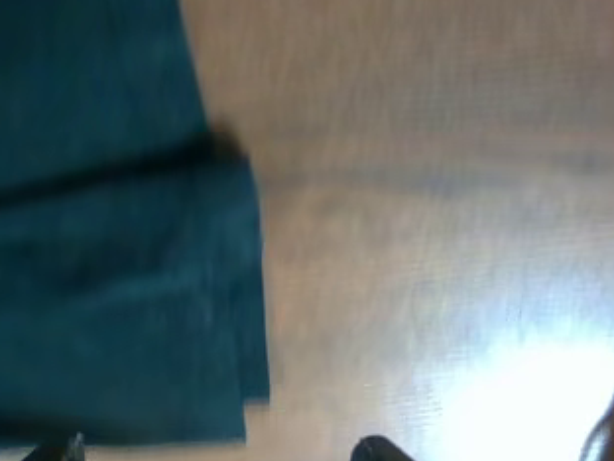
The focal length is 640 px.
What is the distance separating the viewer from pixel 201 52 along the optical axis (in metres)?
0.22

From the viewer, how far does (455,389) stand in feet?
0.82

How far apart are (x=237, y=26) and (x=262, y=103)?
28 millimetres

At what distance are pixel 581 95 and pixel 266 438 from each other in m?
0.17

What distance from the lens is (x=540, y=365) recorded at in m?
0.25

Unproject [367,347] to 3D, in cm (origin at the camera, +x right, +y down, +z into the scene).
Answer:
(2.2, 4.4, 24.6)

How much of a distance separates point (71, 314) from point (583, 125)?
0.20 m

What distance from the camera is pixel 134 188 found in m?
0.23

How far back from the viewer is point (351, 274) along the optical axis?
0.24m

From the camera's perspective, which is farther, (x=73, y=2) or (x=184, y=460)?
(x=184, y=460)

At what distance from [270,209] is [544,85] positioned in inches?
4.05

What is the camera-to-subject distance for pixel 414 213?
237mm

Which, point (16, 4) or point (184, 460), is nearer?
point (16, 4)

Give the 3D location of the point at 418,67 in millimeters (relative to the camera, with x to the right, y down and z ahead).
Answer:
(37, -56, 227)

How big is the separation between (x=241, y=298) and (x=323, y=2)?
109 mm

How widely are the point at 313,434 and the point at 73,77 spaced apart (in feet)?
0.53

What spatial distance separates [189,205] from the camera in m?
0.23

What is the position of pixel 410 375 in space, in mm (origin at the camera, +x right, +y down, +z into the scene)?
(38, 55, 249)

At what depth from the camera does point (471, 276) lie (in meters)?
0.24

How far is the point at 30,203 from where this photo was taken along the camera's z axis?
0.742ft
